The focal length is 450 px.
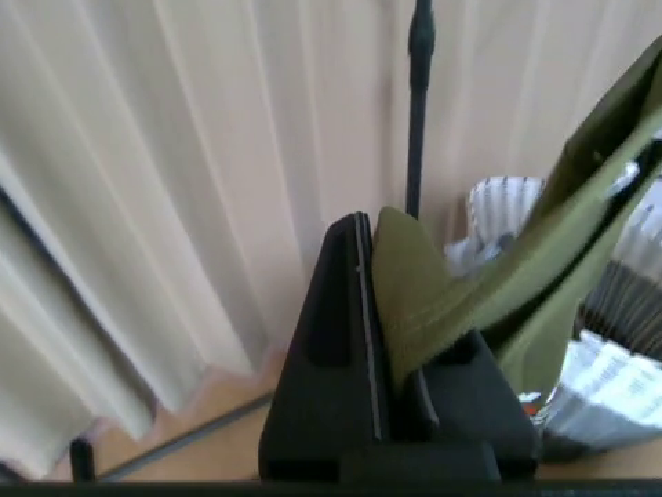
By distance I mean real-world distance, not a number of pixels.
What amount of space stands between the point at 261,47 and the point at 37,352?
2.375 feet

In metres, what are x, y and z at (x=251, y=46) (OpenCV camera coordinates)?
(-0.114, -0.295, 0.654)

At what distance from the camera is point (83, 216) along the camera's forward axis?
2.375 feet

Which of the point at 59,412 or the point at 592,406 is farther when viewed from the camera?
the point at 59,412

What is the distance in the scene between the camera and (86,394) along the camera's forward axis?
955 millimetres

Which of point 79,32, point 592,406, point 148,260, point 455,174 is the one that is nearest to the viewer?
point 79,32

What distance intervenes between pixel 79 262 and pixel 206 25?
423mm

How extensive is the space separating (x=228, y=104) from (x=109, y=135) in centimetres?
18.4

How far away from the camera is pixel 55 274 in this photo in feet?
2.44

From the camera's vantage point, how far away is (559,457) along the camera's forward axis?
3.018 feet

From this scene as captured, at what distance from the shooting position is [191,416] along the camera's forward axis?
1.08 meters

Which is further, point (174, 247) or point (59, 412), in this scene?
point (59, 412)

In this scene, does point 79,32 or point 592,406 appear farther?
point 592,406

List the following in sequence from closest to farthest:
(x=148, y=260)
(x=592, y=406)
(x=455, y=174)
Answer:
1. (x=592, y=406)
2. (x=148, y=260)
3. (x=455, y=174)

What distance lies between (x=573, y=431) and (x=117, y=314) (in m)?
0.86

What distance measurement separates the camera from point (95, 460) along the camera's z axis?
40.48 inches

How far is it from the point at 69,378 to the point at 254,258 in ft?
1.46

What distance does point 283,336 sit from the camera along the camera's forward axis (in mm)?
1141

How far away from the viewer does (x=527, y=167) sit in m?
1.10

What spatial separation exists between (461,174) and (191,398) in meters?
0.84

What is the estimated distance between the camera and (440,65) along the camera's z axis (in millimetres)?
832

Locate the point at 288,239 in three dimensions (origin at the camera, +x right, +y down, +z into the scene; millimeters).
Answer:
(-83, -19, 918)

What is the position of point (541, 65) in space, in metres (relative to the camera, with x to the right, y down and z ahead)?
(0.441, -0.383, 0.926)
